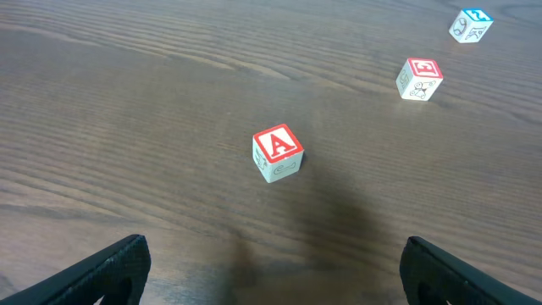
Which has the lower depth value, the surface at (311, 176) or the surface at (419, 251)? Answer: The surface at (419, 251).
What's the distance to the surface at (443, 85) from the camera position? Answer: Roughly 307 millimetres.
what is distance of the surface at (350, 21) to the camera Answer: Roughly 371 millimetres.
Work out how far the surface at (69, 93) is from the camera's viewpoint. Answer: Roughly 266 millimetres.
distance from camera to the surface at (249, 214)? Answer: Roughly 209 millimetres.
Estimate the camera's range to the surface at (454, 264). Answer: Roughly 71 millimetres.
